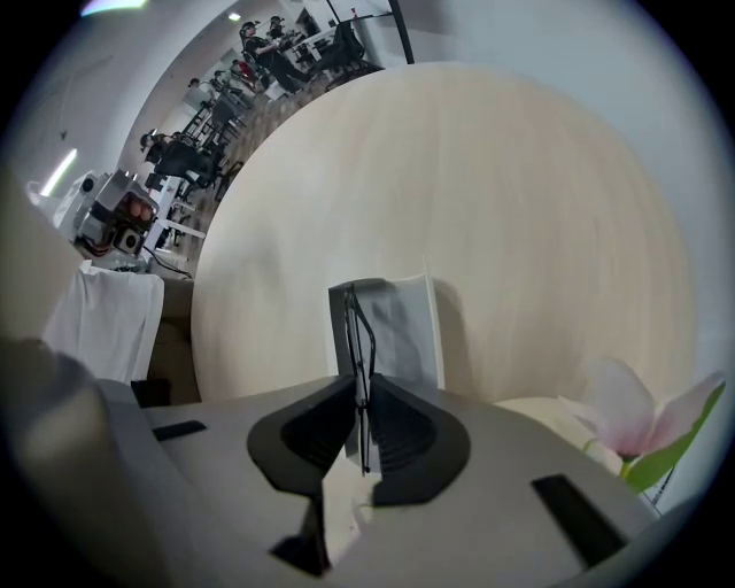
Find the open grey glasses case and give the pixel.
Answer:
(408, 332)

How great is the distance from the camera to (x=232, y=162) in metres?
1.456

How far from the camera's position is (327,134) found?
0.728 feet

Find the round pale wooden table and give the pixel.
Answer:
[517,207]

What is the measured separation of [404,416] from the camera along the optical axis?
0.070 meters

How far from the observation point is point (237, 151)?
1461mm

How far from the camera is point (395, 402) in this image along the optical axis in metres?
0.075

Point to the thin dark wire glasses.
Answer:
(362, 332)

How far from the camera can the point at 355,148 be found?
202mm

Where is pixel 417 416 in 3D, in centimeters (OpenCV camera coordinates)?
(2.3, 5.7, 6.5)

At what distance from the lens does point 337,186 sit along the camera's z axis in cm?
20.3

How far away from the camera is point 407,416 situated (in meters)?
0.069
